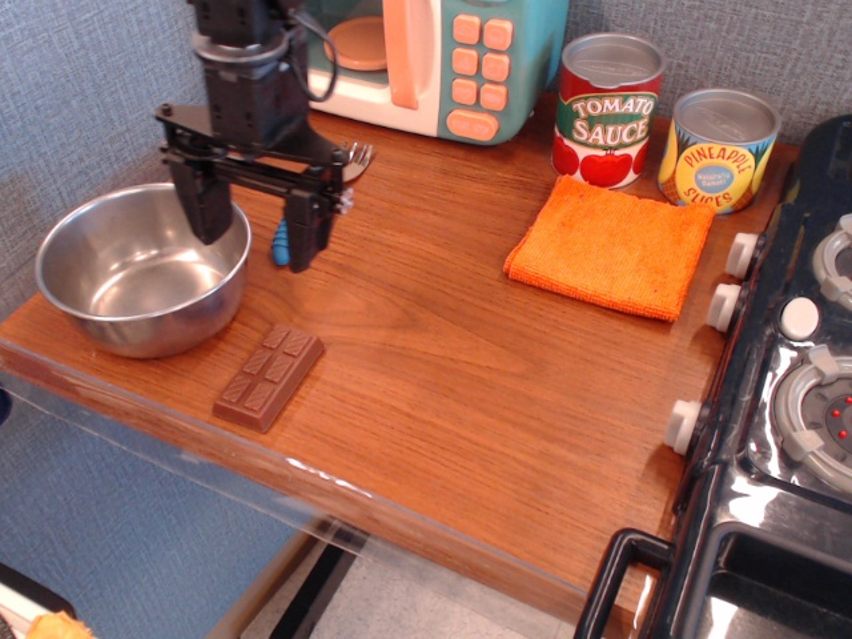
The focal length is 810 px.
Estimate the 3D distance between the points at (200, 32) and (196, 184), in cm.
8.0
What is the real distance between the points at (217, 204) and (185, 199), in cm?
2.0
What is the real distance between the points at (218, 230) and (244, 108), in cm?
8.9
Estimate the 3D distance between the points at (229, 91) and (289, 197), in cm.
5.3
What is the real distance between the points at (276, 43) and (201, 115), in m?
0.065
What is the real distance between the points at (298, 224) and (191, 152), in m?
0.065
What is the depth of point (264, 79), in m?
0.351
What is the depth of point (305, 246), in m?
0.390
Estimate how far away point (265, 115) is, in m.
0.361
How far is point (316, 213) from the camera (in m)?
0.379
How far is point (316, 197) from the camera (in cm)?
37.4
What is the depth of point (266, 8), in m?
0.338
